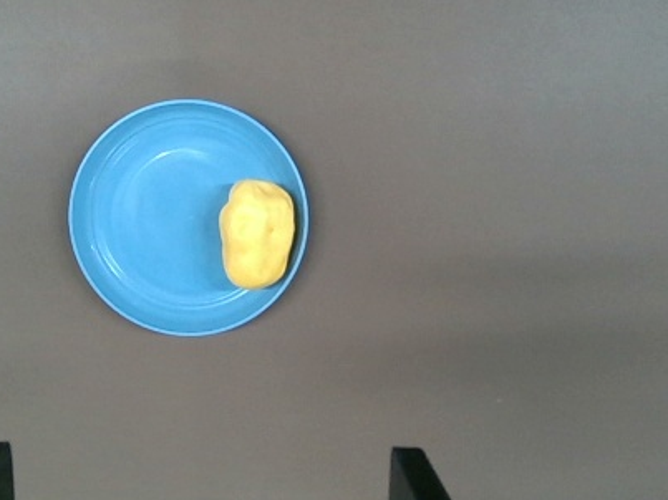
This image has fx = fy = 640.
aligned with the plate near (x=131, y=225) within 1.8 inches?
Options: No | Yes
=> No
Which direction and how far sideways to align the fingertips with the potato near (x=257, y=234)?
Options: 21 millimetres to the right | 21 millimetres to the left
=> 21 millimetres to the right
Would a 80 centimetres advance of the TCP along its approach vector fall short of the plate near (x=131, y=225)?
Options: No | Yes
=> No
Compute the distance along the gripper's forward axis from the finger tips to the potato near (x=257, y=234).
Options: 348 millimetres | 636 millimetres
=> 348 millimetres
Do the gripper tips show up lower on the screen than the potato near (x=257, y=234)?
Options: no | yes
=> yes
